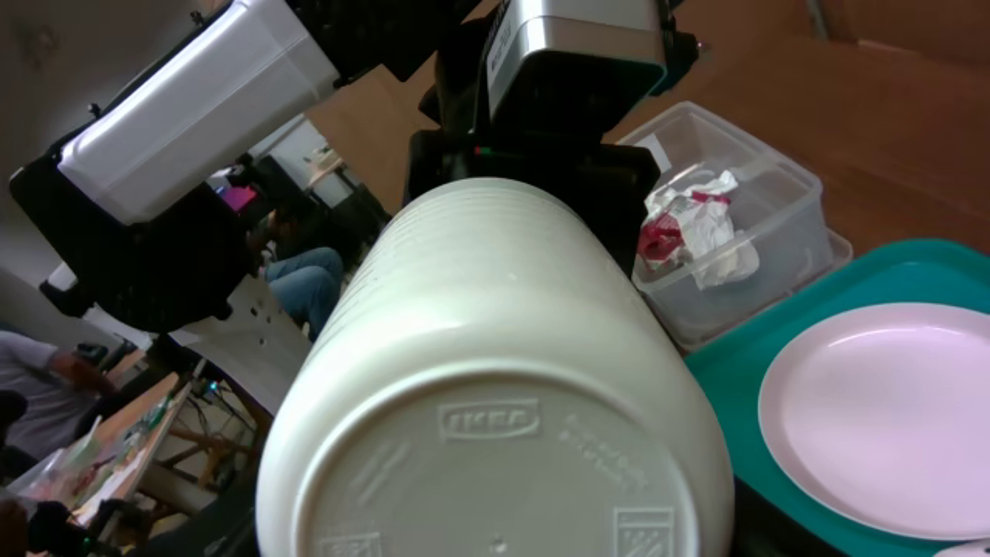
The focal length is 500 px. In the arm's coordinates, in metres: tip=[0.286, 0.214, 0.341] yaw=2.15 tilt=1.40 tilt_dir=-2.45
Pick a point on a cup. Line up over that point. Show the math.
Cup: at (495, 393)
Spot straight below the gripper: (489, 460)
Offset right in the picture: about 0.017 m
Offset up in the picture: about -0.009 m, after correcting for the viewing angle (in raw pixels, the point is above the landing spot)
Picture right, in the arm's axes = (cos(yaw), sin(yaw)) = (cos(2.15), sin(2.15)) = (-0.547, 0.837)
Picture up, in the arm's axes = (-sin(yaw), cos(yaw)) = (-0.837, -0.547)
Move = offset right * picture right + offset up * picture up = 0.017 * (-0.547, 0.837) + (-0.009) * (-0.837, -0.547) = (-0.002, 0.019) m
Target = tip + move = (0.286, 0.214) + (-0.002, 0.019) = (0.284, 0.233) m
Length of the move = sqrt((-0.002)^2 + 0.019^2) = 0.019 m
Lined up before moving (within 0.02 m)? 0.019 < 0.02, so yes
